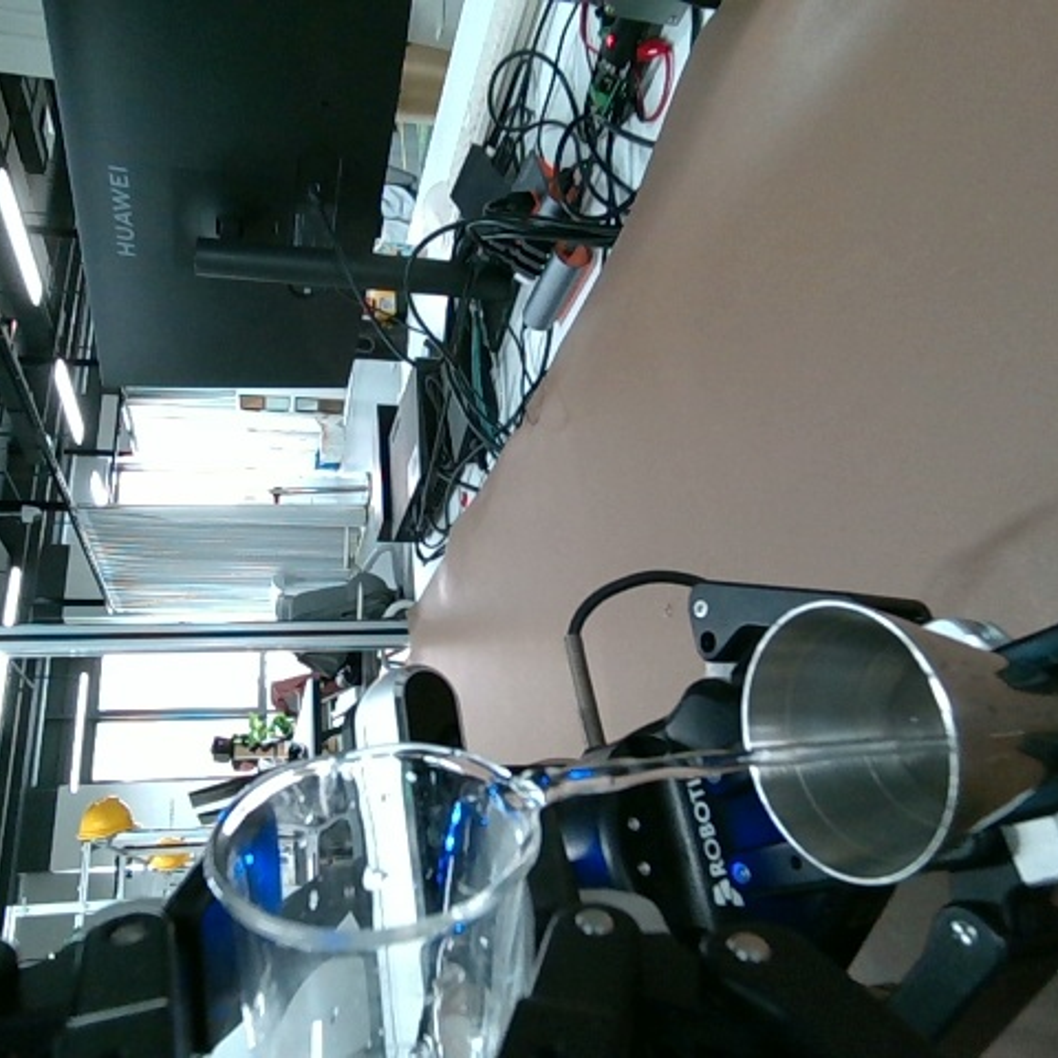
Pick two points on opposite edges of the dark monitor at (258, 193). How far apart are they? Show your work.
Physical size ~ 30.9 cm
Edge pixels: (73, 193), (380, 193)
Apparent size = 380 - 73 = 307 px
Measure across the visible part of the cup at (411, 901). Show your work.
Physical size ~ 4.4 cm
Edge pixels: (221, 901), (527, 901)
Apparent size = 527 - 221 = 306 px
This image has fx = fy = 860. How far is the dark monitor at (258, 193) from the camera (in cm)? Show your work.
Depth = focal length * physical size / apparent size = 860 * 30.9 / 307 = 86.6 cm
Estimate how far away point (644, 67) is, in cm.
60.3
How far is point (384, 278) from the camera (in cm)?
89.4
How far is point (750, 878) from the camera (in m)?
0.206
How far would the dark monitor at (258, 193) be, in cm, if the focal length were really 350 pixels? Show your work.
Depth = focal length * physical size / apparent size = 350 * 30.9 / 307 = 35.2 cm
